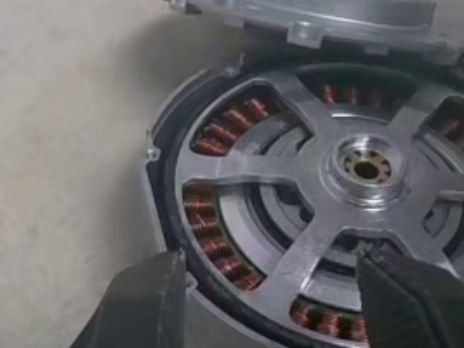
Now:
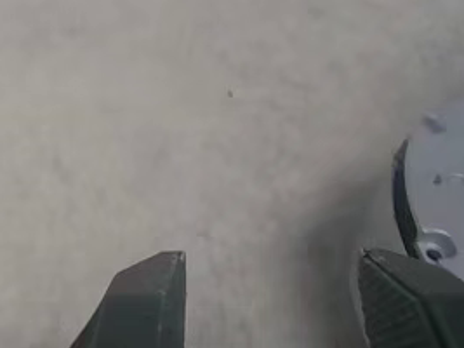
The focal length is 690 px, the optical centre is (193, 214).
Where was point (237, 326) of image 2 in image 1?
hidden
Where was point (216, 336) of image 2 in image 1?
hidden
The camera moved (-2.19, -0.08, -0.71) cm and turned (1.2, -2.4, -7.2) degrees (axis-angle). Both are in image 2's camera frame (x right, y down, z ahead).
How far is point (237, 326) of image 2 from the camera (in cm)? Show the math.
In image 1: hidden, so can't triangulate
Estimated depth ≈ 12.0 cm
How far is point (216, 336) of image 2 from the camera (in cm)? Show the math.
In image 1: hidden, so can't triangulate
Estimated depth ≈ 11.9 cm
